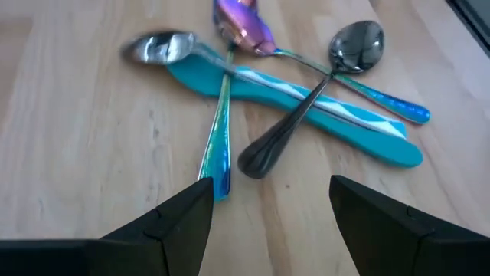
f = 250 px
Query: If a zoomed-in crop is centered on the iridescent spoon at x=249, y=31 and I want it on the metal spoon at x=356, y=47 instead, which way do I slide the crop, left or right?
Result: right
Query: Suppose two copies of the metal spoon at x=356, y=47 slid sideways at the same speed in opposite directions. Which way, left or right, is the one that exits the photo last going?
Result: left
